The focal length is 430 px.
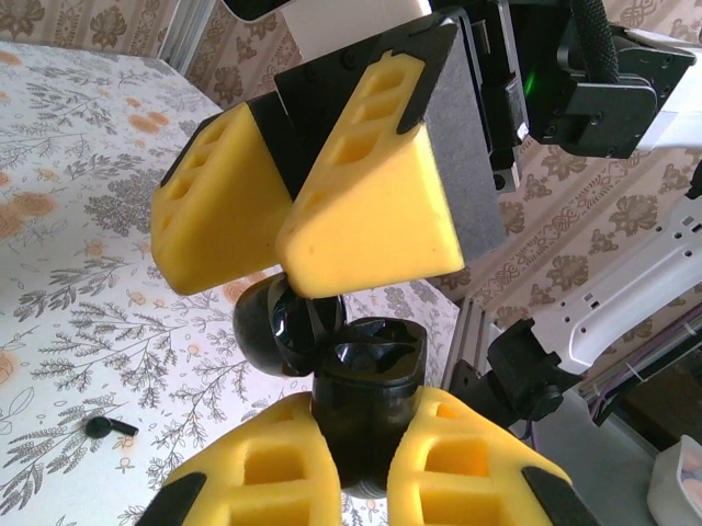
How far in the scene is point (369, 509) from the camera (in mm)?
360

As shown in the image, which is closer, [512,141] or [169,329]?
[512,141]

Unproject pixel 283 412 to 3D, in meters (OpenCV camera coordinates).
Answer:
(-0.013, 0.028, 0.081)

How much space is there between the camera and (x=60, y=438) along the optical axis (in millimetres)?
266

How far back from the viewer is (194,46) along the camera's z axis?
81.5 centimetres

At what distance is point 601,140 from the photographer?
21.4 cm

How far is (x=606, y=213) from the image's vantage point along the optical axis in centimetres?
68.1

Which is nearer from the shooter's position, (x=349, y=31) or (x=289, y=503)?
(x=289, y=503)

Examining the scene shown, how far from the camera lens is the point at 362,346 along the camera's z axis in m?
0.086

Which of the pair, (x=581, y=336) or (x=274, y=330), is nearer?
(x=274, y=330)

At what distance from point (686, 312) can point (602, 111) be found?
66.3cm

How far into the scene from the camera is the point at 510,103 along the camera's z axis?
0.412 ft

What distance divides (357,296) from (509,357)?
0.703 ft

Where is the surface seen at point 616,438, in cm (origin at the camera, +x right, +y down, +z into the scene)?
(46.1, 30.8, 74.3)

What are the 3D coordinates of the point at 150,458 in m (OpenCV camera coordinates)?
(-0.139, 0.133, 0.289)

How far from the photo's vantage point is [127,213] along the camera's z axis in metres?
0.443

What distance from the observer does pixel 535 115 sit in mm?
213

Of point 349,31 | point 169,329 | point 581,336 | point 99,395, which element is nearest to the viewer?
point 349,31

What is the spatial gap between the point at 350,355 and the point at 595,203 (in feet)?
2.361

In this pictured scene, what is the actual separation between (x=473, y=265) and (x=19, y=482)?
0.690 m

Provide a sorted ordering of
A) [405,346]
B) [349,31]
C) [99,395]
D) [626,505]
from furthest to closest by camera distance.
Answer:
[626,505]
[99,395]
[349,31]
[405,346]

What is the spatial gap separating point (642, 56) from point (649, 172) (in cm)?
53.6

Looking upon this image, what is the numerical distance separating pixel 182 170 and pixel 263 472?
4.00 inches
